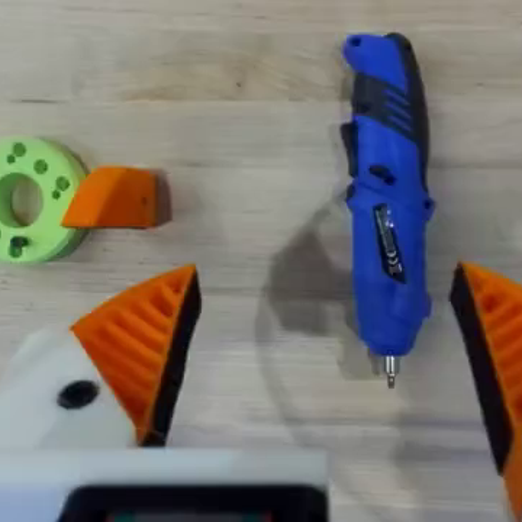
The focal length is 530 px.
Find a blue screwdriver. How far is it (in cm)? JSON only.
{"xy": [387, 189], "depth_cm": 32.3}
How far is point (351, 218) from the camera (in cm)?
36.7
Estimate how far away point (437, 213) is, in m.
0.36
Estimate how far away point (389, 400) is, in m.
0.37
